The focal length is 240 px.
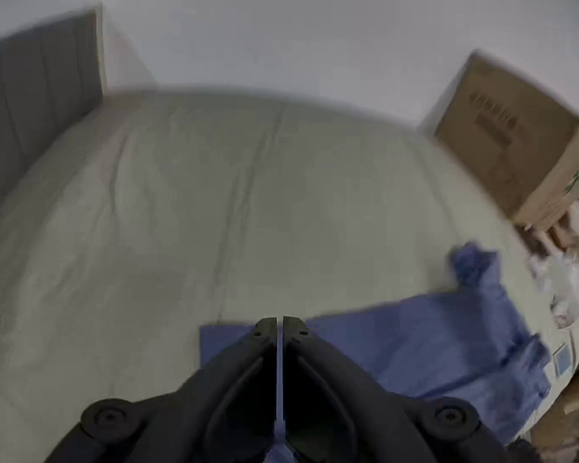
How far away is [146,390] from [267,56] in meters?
0.956

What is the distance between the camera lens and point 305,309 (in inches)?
12.13

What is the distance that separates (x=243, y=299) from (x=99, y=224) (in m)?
0.264

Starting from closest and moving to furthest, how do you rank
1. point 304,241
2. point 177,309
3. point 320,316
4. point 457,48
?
point 177,309 → point 320,316 → point 304,241 → point 457,48

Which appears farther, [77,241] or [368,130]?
[368,130]

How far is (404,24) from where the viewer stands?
617 millimetres

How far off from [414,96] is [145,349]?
120.9 cm

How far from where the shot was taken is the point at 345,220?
16.78 inches

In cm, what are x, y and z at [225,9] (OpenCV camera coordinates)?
(-20.2, -73.3, 55.7)

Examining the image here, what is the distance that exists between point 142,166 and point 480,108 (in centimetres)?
122.8

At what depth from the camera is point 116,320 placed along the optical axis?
23.9 centimetres

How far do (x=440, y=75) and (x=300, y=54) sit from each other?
2.065ft

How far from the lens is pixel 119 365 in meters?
0.209

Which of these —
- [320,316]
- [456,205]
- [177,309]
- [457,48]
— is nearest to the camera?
[177,309]

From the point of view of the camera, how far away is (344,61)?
749 mm

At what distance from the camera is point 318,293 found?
1.072ft

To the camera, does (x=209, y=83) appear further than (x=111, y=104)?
Yes

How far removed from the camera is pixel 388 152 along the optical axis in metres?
0.643

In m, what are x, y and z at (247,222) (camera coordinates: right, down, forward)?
(-0.067, -0.014, 0.379)

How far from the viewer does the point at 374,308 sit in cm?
32.8

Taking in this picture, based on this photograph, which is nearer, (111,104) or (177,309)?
(177,309)

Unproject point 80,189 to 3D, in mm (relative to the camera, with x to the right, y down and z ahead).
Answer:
(-395, -75, 344)

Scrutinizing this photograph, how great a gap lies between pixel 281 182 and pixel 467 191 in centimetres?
60.5
